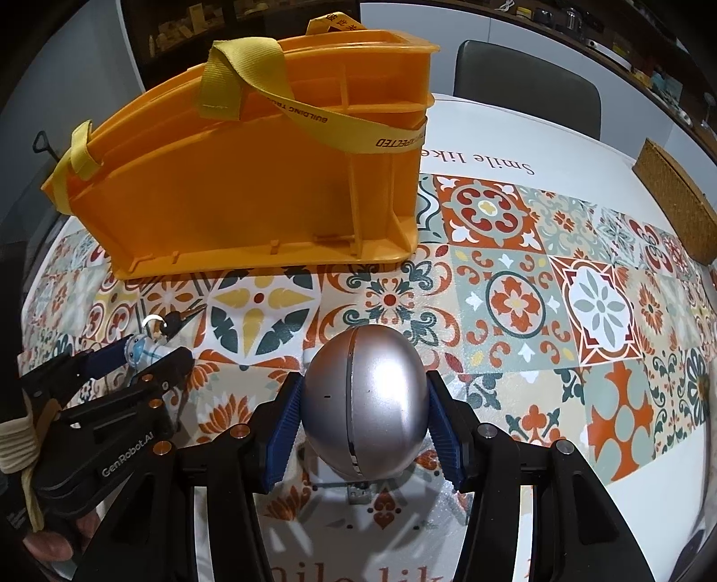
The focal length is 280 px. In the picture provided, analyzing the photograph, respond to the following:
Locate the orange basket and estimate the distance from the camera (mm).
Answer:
(247,188), 140 mm

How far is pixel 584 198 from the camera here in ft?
0.802

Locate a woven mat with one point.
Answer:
(677,202)

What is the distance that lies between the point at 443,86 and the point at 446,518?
64.4 cm

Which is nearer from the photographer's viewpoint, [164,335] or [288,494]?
[288,494]

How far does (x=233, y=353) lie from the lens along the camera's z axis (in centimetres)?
17.0

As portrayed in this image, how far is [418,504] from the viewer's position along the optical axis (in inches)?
4.78

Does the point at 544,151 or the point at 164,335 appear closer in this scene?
the point at 164,335

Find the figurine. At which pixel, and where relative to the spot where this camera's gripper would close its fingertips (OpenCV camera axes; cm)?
(139, 349), offset (-15.2, -0.9, 1.1)

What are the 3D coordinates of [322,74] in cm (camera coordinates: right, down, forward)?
(-1.5, -9.1, 7.8)

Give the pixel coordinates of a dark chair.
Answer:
(524, 85)

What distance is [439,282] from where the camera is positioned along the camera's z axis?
18.9 centimetres

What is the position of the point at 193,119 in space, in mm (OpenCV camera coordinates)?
(-80, -89, 89)

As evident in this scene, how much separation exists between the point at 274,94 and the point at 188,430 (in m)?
0.193

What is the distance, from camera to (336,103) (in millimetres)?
91

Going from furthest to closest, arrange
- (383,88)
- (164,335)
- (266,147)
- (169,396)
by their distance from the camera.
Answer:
(164,335) > (169,396) > (266,147) > (383,88)

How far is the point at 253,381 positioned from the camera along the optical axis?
0.160 meters

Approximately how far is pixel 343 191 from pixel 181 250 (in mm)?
150

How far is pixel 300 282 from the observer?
194mm

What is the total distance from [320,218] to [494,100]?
0.505 metres

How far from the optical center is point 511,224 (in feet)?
0.713
